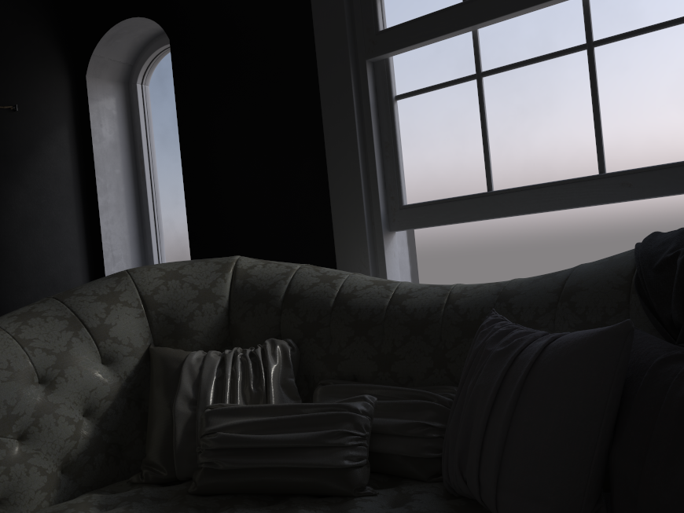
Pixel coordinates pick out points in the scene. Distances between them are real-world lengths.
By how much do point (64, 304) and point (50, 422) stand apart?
42 centimetres

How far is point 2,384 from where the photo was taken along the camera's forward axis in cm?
207

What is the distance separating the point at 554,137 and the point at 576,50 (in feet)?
1.00

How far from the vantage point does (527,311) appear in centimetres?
194

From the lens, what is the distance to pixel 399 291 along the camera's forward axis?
7.60 ft

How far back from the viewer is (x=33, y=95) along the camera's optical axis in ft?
13.8

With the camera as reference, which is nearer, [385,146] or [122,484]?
[122,484]

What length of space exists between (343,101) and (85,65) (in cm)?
220

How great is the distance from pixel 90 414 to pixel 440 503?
120cm

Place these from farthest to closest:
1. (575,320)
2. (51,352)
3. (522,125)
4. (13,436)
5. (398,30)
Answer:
(398,30) > (522,125) > (51,352) > (13,436) > (575,320)

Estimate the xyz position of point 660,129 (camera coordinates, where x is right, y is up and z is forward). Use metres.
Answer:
(1.05, 0.42, 2.28)

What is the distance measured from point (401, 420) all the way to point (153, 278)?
1.11 metres

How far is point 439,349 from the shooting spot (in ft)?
6.83

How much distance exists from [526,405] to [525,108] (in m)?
1.41

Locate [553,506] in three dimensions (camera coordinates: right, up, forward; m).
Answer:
(0.44, -0.52, 1.43)

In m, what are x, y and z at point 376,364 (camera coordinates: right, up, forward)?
(0.11, -0.34, 2.19)

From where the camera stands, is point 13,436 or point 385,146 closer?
point 13,436

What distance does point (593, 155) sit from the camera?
242cm

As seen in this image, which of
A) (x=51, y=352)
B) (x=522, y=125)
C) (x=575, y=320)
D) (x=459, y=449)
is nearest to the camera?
(x=459, y=449)

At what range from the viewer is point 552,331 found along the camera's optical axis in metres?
1.87

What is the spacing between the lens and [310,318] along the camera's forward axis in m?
2.38

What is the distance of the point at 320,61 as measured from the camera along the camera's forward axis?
303 centimetres

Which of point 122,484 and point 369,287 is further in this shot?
point 369,287
